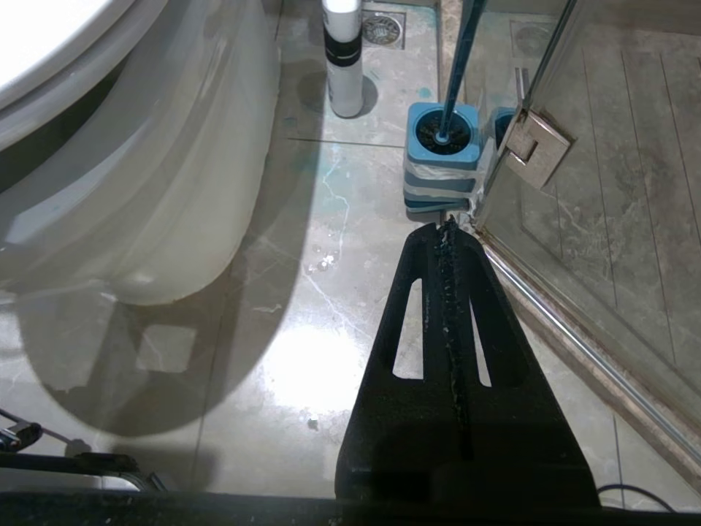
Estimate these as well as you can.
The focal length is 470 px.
- Is the metal hinge at column 528, row 147 or is the spot at column 596, row 445 the farther one from the camera?
- The spot at column 596, row 445
- Kindly provide the distance between the toilet brush at column 462, row 51 and the metal hinge at column 528, row 147.
- Approximately 13.1 cm
- Find the distance between the toilet brush at column 462, row 51 and the camera.
- Approximately 52.1 cm
- Give me the depth of the spot at column 206, row 96.
- Approximately 49.0 cm
- Between the spot at column 242, row 359 and the spot at column 515, row 112, what's closest to the camera?
- The spot at column 515, row 112
- Distance of the spot at column 242, row 359 relative to the spot at column 602, row 160?
- Approximately 54.2 cm
